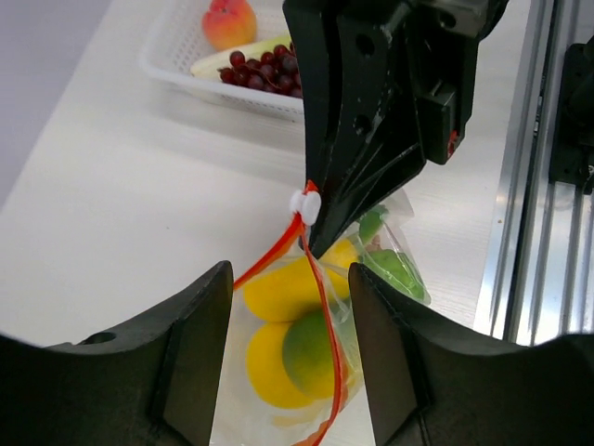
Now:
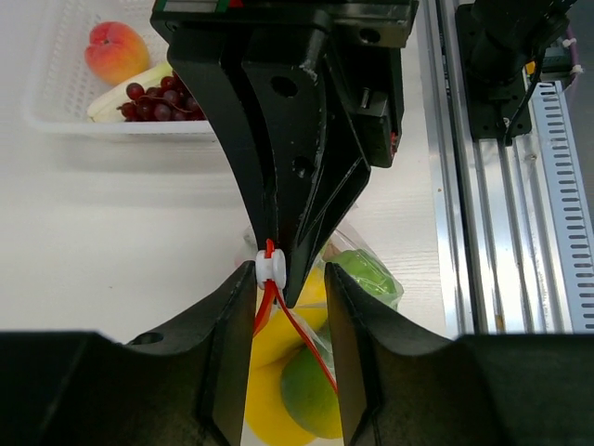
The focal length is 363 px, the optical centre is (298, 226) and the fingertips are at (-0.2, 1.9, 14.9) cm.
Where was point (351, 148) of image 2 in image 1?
[411, 131]
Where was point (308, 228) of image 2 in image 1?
[353, 189]
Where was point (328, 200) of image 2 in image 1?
[377, 171]
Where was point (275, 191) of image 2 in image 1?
[333, 143]
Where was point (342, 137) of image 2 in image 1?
[405, 117]
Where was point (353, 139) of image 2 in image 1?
[414, 121]
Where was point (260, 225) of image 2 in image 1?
[312, 170]
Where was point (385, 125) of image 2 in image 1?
[446, 116]
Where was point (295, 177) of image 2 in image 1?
[353, 133]
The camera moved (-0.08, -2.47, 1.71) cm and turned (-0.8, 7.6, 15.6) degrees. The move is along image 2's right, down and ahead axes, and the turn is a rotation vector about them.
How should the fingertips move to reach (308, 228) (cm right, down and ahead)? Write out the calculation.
Match in image 1: (353, 189)
Lens distortion: small
With the camera's turn undone = (353, 189) rotated by (0.8, -7.6, -15.6) degrees = (293, 177)
Parallax in y = 177 − 228 = -51 px
Pixels from centre = 177 − 226 = -49 px
Depth = (focal length × move down − pixels from centre × move ahead) ÷ parallax = (363 × (-2.47) − (-49) × 1.71) ÷ (-51) = (-896.61 − (-83.79)) ÷ (-51) = -812.82 ÷ (-51) = 15.9 cm
Right of the camera = (x − centre x) × depth ÷ focal length = (308 − 298) × 15.9 ÷ 363 = 0.4 cm
Down from the camera = (y − centre y) × depth ÷ focal length = (228 − 226) × 15.9 ÷ 363 = 0.1 cm
From the fingertips = (right, down, depth) − fingertips = (0.4, 0.1, 15.9) − (-0.2, 1.9, 14.9) = (0.6, -1.8, 1.0) cm
Between the fingers? no
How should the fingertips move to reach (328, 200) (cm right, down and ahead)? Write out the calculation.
Match in image 1: (377, 171)
Lens distortion: small
With the camera's turn undone = (377, 171) rotated by (0.8, -7.6, -15.6) degrees = (310, 154)
Parallax in y = 154 − 200 = -46 px
Pixels from centre = 154 − 226 = -72 px
Depth = (focal length × move down − pixels from centre × move ahead) ÷ parallax = (363 × (-2.47) − (-72) × 1.71) ÷ (-46) = (-896.61 − (-123.12)) ÷ (-46) = -773.49 ÷ (-46) = 16.8 cm
Right of the camera = (x − centre x) × depth ÷ focal length = (328 − 298) × 16.8 ÷ 363 = 1.4 cm
Down from the camera = (y − centre y) × depth ÷ focal length = (200 − 226) × 16.8 ÷ 363 = -1.2 cm
From the fingertips = (right, down, depth) − fingertips = (1.4, -1.2, 16.8) − (-0.2, 1.9, 14.9) = (1.6, -3.1, 1.9) cm
Between the fingers? no
